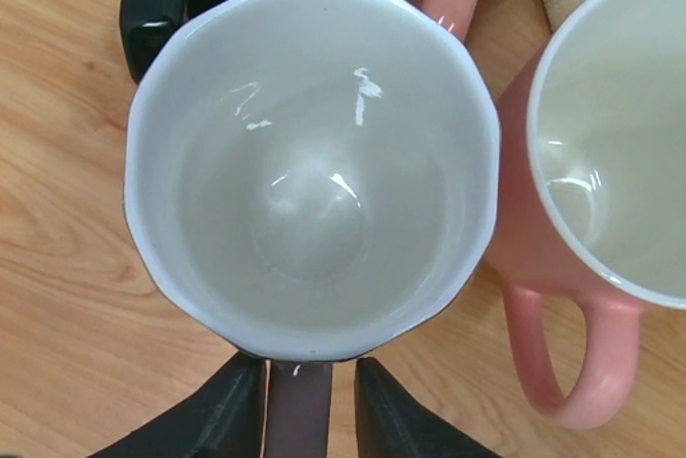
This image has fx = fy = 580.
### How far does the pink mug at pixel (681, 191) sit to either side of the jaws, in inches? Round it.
Right: 5 inches.

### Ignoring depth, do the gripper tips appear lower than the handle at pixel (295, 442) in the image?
No.

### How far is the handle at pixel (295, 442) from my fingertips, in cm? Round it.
2 centimetres.

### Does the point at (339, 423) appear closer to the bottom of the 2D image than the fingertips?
Yes.

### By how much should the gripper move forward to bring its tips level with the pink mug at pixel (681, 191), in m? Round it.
0.06 metres.

